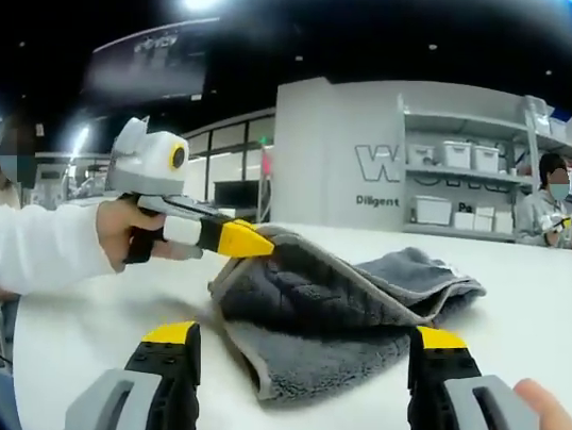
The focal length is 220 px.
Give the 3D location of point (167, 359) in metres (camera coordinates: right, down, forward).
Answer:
(-0.051, 0.059, 0.070)

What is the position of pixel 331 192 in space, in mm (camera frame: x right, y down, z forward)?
(586, -300, 2879)

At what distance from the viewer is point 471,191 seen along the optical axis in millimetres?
2009

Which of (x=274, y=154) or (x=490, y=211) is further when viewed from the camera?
(x=274, y=154)

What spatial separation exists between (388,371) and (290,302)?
0.108m

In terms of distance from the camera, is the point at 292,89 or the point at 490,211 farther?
the point at 292,89

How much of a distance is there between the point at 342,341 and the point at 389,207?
105.63 inches

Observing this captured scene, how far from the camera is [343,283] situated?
0.610ft

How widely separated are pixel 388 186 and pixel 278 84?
88.21 inches

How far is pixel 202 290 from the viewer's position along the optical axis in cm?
29.8

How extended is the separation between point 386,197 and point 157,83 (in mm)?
2614

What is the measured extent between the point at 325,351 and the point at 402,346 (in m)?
0.072

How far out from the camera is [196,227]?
0.177 m

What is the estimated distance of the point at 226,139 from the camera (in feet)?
14.298

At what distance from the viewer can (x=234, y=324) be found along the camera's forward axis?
19.4cm

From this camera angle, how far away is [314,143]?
9.361ft

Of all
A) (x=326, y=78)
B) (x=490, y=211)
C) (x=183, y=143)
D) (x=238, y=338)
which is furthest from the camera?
(x=326, y=78)

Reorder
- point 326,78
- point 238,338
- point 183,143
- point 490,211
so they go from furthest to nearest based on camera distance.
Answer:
point 326,78 > point 490,211 > point 183,143 > point 238,338

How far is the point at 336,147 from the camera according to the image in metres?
2.822

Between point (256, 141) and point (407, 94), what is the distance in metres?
2.730

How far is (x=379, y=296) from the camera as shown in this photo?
16.8cm

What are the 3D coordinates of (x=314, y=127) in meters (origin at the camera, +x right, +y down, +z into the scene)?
(0.365, -1.179, 2.836)

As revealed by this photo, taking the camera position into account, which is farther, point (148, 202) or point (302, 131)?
point (302, 131)
